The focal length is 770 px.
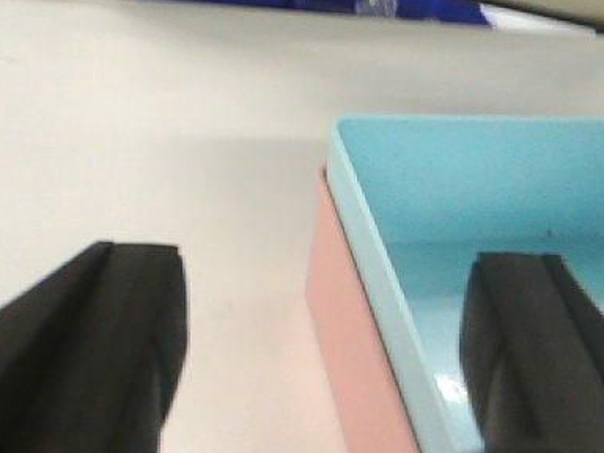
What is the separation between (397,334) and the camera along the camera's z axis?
0.340m

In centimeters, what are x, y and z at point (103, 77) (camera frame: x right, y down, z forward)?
(-16.0, -12.0, 62.2)

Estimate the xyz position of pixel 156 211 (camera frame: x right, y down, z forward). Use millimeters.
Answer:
(-98, -10, 528)

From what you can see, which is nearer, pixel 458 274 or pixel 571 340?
pixel 571 340

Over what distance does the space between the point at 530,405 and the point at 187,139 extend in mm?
522

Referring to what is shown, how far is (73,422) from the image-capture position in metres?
0.080

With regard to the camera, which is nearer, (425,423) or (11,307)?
(11,307)

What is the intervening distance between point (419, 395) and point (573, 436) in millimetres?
249

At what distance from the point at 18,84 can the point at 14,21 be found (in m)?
0.094

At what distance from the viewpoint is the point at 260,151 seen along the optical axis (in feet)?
1.957

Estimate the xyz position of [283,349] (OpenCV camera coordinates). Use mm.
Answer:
(-10, 72, 468)

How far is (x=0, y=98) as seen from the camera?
0.583m

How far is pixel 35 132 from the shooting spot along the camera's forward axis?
0.567 meters

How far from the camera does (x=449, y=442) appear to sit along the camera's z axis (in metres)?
0.297

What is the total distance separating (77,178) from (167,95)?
0.390 ft

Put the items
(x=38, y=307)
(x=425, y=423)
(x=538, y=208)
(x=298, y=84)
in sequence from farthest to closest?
1. (x=298, y=84)
2. (x=538, y=208)
3. (x=425, y=423)
4. (x=38, y=307)

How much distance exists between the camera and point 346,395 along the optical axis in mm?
421

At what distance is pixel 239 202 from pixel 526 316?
459 millimetres

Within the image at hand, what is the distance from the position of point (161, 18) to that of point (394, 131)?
35.1 cm

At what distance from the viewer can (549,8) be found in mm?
851

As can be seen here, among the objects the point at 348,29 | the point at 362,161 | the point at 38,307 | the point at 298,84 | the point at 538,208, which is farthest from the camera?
the point at 348,29

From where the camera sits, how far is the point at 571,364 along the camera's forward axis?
89 mm
